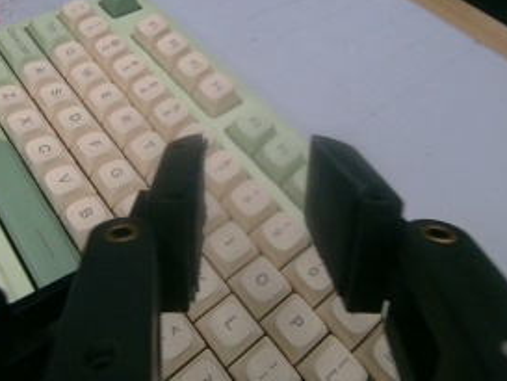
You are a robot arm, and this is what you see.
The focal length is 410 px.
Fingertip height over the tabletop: 0.08 meters
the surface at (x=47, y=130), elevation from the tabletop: 0.03 meters
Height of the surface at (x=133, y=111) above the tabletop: 0.03 meters
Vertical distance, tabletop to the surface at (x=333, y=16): 0.00 meters
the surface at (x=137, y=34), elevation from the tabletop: 0.03 meters
